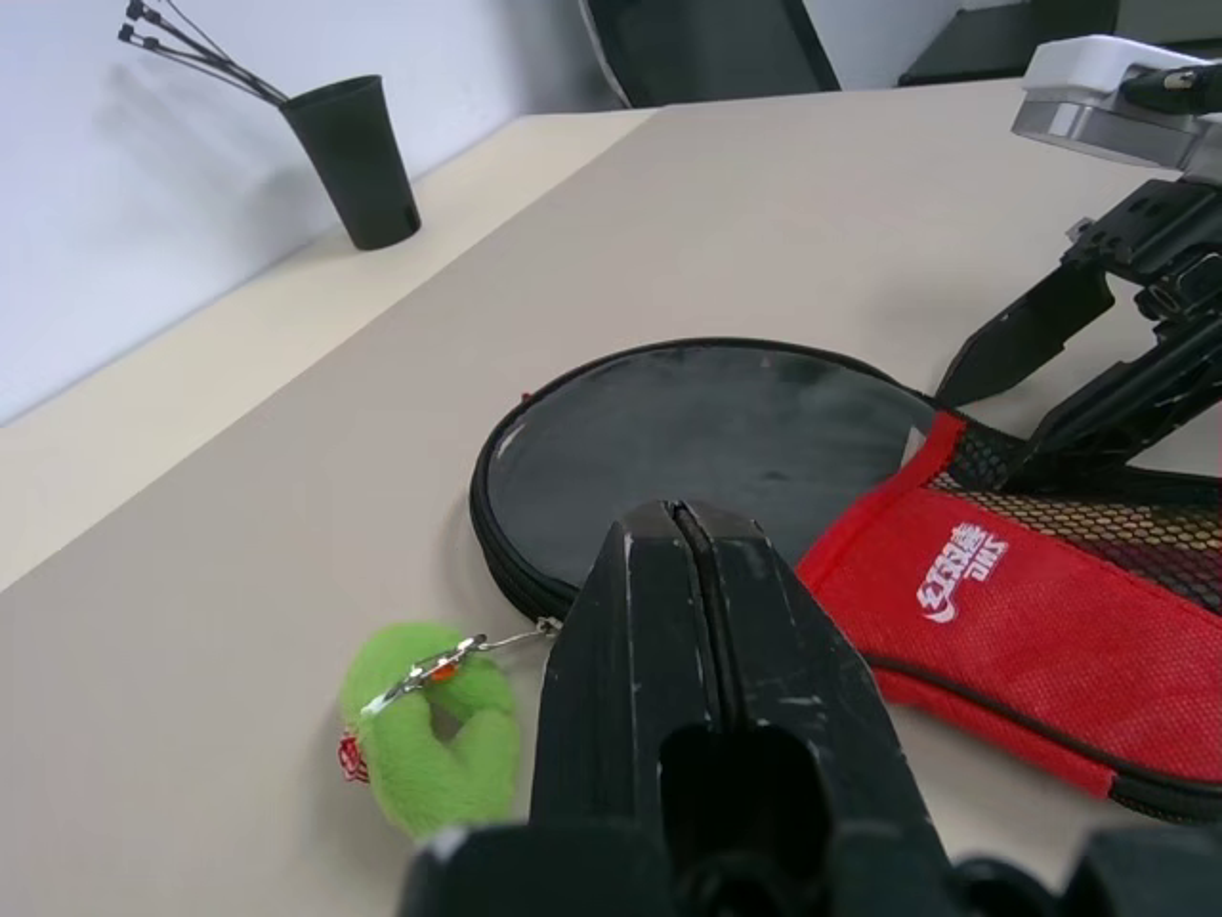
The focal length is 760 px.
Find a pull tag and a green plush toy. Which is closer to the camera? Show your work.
Pull tag: pixel (434, 669), depth: about 22.4 cm
Green plush toy: pixel (430, 784), depth: about 19.9 cm
Depths: 19.9 < 22.4
Answer: green plush toy
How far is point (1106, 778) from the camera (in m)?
0.172
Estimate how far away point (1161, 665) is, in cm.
18.5
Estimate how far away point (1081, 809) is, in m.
0.183
